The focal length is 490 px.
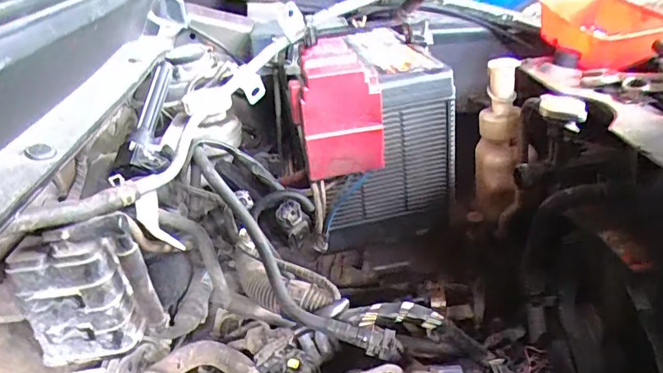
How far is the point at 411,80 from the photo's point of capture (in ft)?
1.629

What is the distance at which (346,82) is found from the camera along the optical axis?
42.8 cm

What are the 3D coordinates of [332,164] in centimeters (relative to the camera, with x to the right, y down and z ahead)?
(0.1, -2.1, 46.4)

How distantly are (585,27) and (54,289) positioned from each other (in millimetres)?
758

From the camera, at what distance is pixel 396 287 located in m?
0.642

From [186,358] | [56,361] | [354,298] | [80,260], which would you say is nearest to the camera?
[80,260]

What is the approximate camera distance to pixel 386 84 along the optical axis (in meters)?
0.497

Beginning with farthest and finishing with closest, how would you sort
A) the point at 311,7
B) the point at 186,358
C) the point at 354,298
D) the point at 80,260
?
the point at 311,7 > the point at 354,298 > the point at 186,358 > the point at 80,260

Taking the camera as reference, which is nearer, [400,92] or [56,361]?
[56,361]

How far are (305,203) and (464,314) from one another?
34.0cm

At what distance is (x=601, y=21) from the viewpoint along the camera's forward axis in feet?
2.223

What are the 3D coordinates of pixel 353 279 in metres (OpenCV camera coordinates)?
(0.031, 0.134, 0.704)

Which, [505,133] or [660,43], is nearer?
[660,43]

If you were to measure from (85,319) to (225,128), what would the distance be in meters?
0.260

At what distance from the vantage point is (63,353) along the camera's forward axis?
16.35 inches

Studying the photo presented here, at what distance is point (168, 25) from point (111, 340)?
1.755 ft

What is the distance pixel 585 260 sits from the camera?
51.6cm

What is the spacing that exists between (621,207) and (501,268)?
0.791 ft

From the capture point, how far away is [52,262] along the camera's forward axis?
379 millimetres

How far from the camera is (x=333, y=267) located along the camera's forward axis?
70.8cm

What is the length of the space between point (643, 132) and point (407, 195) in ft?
0.793

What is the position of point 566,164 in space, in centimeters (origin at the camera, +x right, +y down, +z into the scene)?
(26.9, -2.5, 55.8)

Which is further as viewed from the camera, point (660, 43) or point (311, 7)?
point (311, 7)
